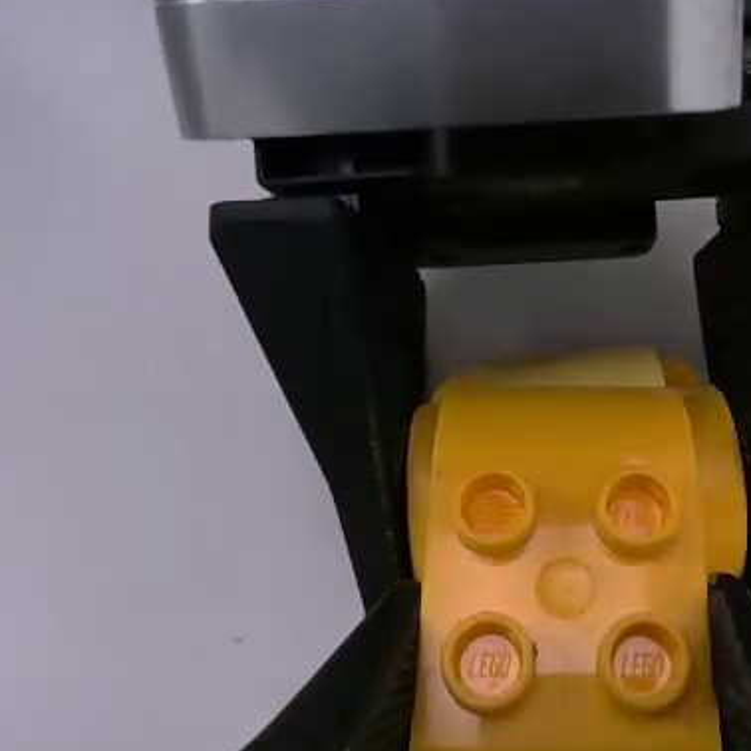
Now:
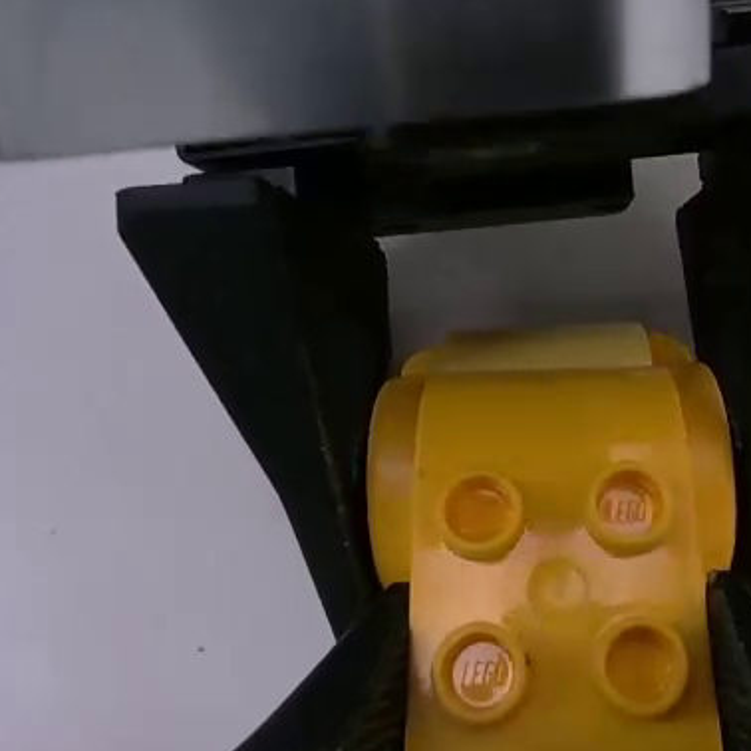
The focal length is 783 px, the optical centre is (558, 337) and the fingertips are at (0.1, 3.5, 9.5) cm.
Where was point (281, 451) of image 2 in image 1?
[334, 446]
